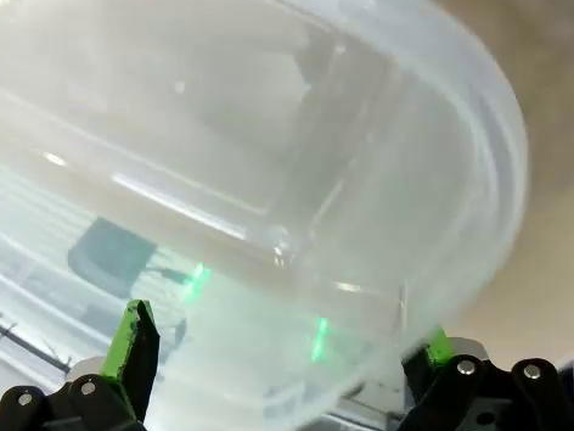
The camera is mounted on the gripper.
(1) Range to point (x=422, y=105) (m)? No need to be exact. Use a full sentence.
Solution: The distance from the camera to point (x=422, y=105) is 0.17m.
(2) I'd like the distance from the camera to point (x=545, y=128). (in m) No need to be exact. Use a full sentence.
Solution: In camera coordinates, point (x=545, y=128) has a depth of 0.16m.
(3) Determine whether point (x=553, y=171) is located at a distance greater than 0.3m from the camera. (Y/N)
Solution: N
(4) I'd like the distance from the camera to point (x=220, y=244). (in m) No need to be exact. Use a full sentence.
Solution: In this image, the depth of point (x=220, y=244) is roughly 0.26m.
(5) What's the depth of point (x=248, y=144) in this frame (m)? No need to be exact. Use a full sentence.
Solution: Point (x=248, y=144) has a depth from the camera of 0.21m.
(6) If I'm looking through this camera, how far away is point (x=52, y=48) (m)? No need to be exact. Use a full sentence.
Solution: Point (x=52, y=48) lies at roughly 0.20m from the camera.
(7) Work out how far point (x=107, y=56) is from the camera's viewpoint. (in m) No need to be exact. Use a full sentence.
Solution: In this image, the depth of point (x=107, y=56) is roughly 0.19m.
(8) Measure point (x=107, y=56) to point (x=220, y=244), straight line. (in m) No need to be exact. Use a full sentence.
Solution: The distance from point (x=107, y=56) to point (x=220, y=244) is 0.12m.
